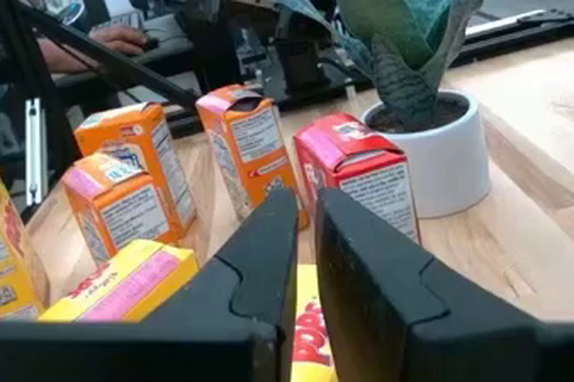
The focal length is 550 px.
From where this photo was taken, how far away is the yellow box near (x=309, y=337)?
0.176 m
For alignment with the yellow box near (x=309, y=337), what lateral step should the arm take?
0.008 m right
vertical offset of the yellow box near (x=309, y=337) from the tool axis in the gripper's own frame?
0.072 m down
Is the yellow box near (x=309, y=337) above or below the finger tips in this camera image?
below
